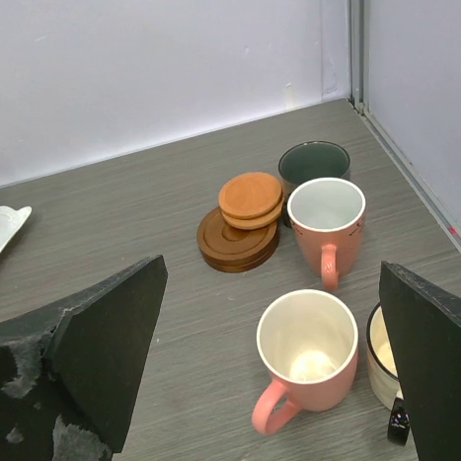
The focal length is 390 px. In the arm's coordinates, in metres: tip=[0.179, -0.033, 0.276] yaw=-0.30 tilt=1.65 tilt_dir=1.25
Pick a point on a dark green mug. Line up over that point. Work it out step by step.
Dark green mug: pixel (311, 160)
Where the gripper would land: (328, 454)
Error right in the picture ~ 0.014 m, ignoring height (the point only appears left of the landing spot because of the viewpoint)
Error up in the picture ~ 0.327 m
Picture right, in the arm's axes = (cos(yaw), sin(yaw)) = (cos(-0.30), sin(-0.30)) = (0.955, -0.296)
Picture up, in the arm's axes = (-sin(yaw), cos(yaw)) = (0.296, 0.955)
Move = error right * picture right + error up * picture up = 0.014 * (0.955, -0.296) + 0.327 * (0.296, 0.955) = (0.110, 0.308) m
Goal = tip + move = (0.179, -0.033) + (0.110, 0.308) = (0.289, 0.275) m
Distance to move = sqrt(0.110**2 + 0.308**2) = 0.327 m
Already lined up (within 0.02 m)? 0.327 >= 0.02, so no
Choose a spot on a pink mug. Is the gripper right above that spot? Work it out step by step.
Pink mug: pixel (307, 338)
Where the gripper would land: (328, 454)
Error right in the picture ~ -0.007 m
Error up in the picture ~ 0.088 m
Picture right, in the arm's axes = (cos(yaw), sin(yaw)) = (cos(-0.30), sin(-0.30)) = (0.955, -0.296)
Picture up, in the arm's axes = (-sin(yaw), cos(yaw)) = (0.296, 0.955)
Move = error right * picture right + error up * picture up = -0.007 * (0.955, -0.296) + 0.088 * (0.296, 0.955) = (0.019, 0.086) m
Goal = tip + move = (0.179, -0.033) + (0.019, 0.086) = (0.198, 0.053) m
Distance to move = sqrt(0.019**2 + 0.086**2) = 0.088 m
Lined up (within 0.02 m)? 0.088 >= 0.02, so no
